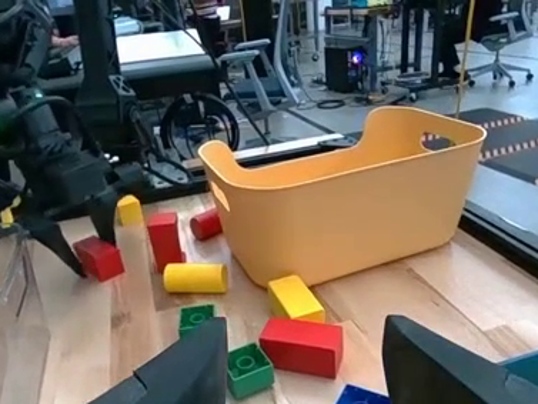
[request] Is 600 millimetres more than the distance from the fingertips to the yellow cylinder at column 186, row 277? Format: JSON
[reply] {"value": true}
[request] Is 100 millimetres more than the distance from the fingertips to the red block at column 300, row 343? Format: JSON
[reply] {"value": false}
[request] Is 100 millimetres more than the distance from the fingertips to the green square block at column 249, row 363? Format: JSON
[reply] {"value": false}
